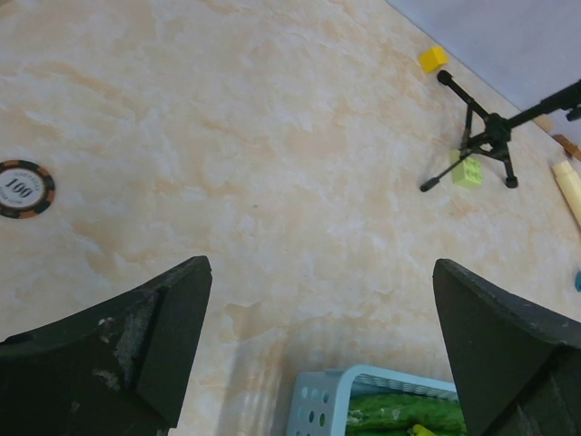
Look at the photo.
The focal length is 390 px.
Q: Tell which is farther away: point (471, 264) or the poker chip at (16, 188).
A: Point (471, 264) is further away.
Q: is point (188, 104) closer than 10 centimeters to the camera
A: no
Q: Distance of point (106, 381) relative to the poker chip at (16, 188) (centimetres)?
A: Looks like 23.8 centimeters.
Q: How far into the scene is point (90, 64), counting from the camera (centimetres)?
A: The depth is 31.4 centimeters.
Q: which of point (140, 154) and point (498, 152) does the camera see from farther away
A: Point (498, 152) is deeper.
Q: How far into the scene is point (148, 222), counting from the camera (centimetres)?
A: Estimated at 30.2 centimeters.
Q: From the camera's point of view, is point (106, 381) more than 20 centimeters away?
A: no
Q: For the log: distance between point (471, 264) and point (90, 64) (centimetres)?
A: Around 44.5 centimeters.
